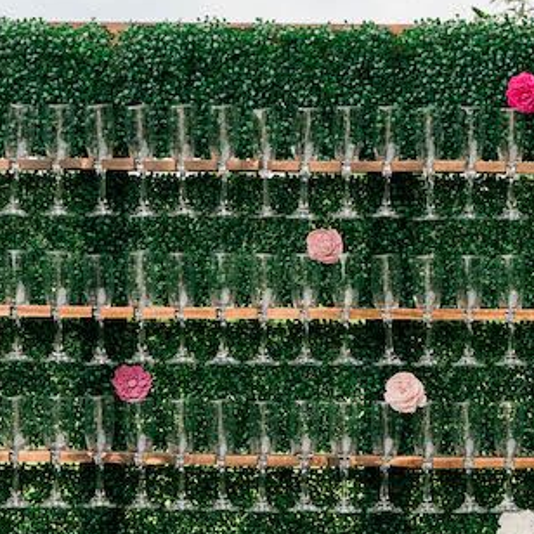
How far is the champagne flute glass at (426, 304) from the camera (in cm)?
412.1
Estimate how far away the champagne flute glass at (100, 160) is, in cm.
412.1
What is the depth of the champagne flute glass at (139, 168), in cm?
413.3
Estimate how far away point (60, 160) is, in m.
4.129
